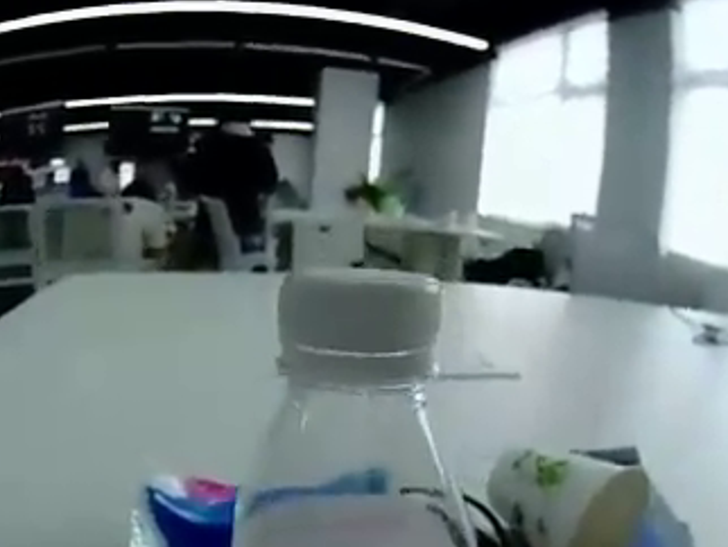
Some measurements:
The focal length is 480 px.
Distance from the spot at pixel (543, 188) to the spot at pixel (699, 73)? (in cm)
approx. 173.9 cm
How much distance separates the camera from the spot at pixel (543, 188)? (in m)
approx. 3.751 m
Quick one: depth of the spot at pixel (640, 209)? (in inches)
approx. 106.0 in
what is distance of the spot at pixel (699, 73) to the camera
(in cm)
approx. 219.2 cm
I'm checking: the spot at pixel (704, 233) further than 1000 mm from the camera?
yes
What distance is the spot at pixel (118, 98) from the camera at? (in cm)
approx. 510.0 cm
